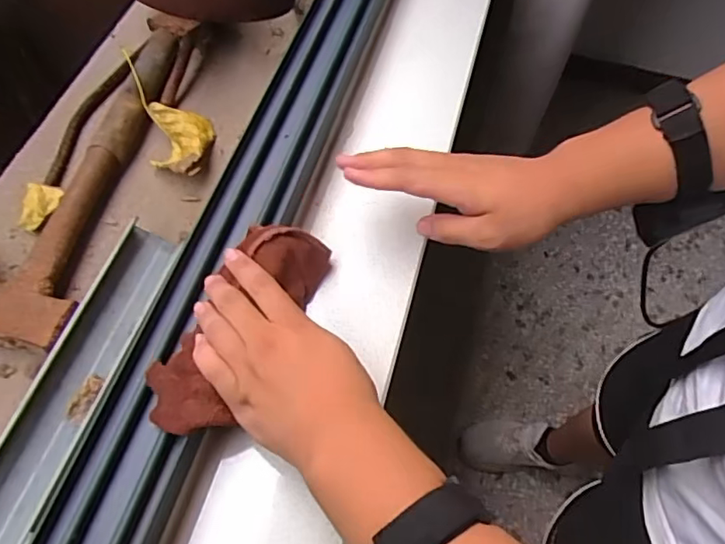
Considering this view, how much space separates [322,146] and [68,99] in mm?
271

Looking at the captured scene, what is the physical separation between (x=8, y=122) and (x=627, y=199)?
2424 millimetres

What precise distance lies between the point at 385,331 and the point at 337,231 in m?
0.102

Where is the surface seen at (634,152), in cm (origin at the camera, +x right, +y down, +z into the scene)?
(18.1, -7.9, 37.0)

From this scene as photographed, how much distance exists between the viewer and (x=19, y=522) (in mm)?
365

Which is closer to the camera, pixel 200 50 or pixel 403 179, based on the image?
pixel 403 179

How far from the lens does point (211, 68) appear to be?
602 mm

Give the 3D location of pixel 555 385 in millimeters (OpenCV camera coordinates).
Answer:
(465, 272, 1336)

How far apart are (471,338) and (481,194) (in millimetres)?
1030

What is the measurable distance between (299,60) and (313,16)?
0.221ft

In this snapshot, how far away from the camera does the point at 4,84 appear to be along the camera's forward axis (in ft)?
6.854

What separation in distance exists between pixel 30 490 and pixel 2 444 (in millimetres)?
39

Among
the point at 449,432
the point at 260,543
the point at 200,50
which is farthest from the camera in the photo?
the point at 449,432

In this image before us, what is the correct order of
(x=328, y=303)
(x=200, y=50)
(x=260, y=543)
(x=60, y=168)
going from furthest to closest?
1. (x=200, y=50)
2. (x=60, y=168)
3. (x=328, y=303)
4. (x=260, y=543)

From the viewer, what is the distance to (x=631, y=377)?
117.0cm

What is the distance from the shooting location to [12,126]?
7.152 ft

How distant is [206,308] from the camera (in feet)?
1.315

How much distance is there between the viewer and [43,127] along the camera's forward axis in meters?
0.556

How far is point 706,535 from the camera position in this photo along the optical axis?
1.328 feet

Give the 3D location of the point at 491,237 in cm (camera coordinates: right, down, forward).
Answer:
(9.0, -2.4, 38.9)

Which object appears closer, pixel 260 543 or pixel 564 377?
pixel 260 543

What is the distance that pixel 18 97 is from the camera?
2.151 meters
